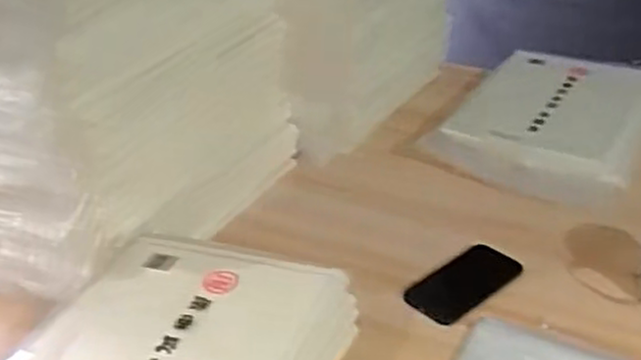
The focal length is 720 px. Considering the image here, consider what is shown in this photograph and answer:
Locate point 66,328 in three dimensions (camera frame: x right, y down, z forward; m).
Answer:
(-0.256, 0.149, 0.735)

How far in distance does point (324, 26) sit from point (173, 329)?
0.553m

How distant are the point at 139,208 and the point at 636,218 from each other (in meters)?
0.654

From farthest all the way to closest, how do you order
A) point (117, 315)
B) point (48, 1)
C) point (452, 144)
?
1. point (452, 144)
2. point (117, 315)
3. point (48, 1)

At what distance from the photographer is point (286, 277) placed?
0.800m

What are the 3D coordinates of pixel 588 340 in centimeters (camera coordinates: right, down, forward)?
(30.0, 18.0, 78.6)

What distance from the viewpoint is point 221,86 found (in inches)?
40.81

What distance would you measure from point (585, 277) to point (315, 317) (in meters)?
0.369

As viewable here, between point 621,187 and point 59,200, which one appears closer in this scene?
point 59,200

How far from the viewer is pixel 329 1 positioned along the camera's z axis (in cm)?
108.1

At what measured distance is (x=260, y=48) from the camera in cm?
106.8

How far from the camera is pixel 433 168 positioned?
1.119 meters

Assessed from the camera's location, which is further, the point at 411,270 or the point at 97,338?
the point at 411,270

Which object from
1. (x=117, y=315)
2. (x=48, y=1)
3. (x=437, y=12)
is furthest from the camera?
(x=437, y=12)

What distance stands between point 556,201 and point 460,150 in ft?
0.582

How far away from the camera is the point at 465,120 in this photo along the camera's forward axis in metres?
1.190

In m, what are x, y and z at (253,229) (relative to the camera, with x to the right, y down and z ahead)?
(-0.094, 0.070, 1.023)

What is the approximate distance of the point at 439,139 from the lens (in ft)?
3.807

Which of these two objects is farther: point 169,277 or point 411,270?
point 411,270

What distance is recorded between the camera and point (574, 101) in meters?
1.207

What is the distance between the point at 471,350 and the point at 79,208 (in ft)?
1.476

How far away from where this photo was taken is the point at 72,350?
0.707 metres

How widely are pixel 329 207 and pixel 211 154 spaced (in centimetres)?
19.0
